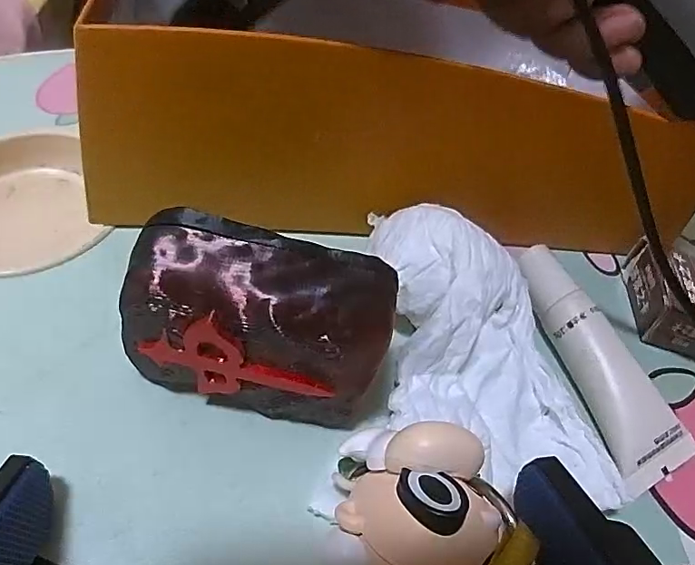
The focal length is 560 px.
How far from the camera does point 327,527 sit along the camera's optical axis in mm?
111

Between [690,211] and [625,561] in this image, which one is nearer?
[625,561]

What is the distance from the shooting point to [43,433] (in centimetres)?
10.8

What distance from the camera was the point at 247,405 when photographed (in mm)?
126

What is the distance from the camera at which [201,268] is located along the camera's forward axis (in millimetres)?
106

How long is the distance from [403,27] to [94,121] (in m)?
0.169

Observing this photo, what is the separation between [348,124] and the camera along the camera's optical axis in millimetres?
142

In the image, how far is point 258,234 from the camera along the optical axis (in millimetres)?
112

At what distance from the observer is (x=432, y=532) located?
0.082 metres

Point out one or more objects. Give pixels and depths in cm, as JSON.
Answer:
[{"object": "cartoon figurine", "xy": [430, 530], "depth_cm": 8.2}, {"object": "white tube", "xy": [602, 367], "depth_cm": 14.5}, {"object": "red emblem", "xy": [218, 357], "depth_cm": 11.2}, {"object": "white cloth", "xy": [475, 340], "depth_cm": 13.7}, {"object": "orange box", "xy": [376, 141], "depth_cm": 14.8}, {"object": "small brown box", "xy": [658, 309], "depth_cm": 17.4}]

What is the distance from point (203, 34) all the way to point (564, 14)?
3.99 inches

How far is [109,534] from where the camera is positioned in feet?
0.318

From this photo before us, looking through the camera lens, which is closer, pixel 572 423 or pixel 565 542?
pixel 565 542

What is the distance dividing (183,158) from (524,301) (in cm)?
10.1

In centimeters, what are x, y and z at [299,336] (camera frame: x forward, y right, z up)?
(10.7, -0.9, -1.0)

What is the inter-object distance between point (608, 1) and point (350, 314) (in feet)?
0.393

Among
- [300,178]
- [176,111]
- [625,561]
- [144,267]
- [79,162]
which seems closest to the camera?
[625,561]

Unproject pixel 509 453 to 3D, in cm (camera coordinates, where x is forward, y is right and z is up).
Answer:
(12.6, 4.0, -4.1)
